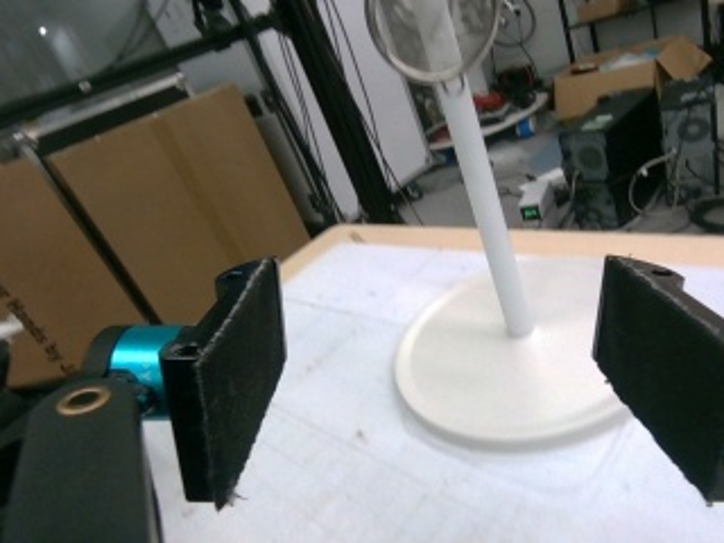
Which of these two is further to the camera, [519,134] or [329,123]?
[519,134]

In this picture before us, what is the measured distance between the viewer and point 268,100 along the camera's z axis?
2.216 meters

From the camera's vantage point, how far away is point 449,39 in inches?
10.21

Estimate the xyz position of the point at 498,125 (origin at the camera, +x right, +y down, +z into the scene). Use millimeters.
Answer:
(774, -823, 2731)

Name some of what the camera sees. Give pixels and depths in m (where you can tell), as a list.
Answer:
- wire ring [431,39]
- pole [487,204]: 0.318 m

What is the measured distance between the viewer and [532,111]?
2800mm

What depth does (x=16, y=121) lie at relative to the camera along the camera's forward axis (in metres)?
1.058

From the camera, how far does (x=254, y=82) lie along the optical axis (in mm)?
2209

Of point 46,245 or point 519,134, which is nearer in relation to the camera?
point 46,245

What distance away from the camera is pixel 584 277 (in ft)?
1.269

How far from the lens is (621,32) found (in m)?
2.673

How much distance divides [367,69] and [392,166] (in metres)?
0.513

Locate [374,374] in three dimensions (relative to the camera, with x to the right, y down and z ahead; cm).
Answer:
(1.1, 8.6, 41.0)

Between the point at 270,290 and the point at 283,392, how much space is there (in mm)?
366

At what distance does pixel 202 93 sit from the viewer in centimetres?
199.9

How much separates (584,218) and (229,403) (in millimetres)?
1785

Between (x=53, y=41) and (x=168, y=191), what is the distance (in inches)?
48.99

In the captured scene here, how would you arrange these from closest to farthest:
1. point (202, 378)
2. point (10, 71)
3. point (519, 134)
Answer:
point (202, 378) → point (10, 71) → point (519, 134)
